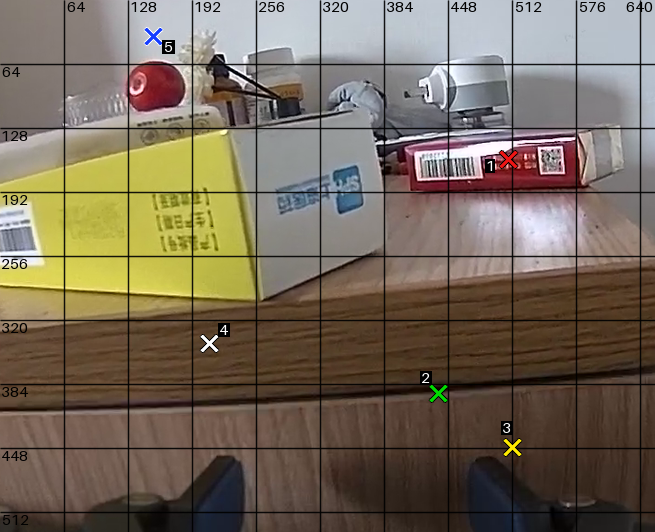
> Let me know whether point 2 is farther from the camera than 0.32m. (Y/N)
N
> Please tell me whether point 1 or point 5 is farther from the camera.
point 5
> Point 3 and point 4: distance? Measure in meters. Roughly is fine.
0.08
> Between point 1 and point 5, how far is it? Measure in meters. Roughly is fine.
0.46
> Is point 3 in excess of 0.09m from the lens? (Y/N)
Y
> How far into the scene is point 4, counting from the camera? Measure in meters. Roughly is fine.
0.16
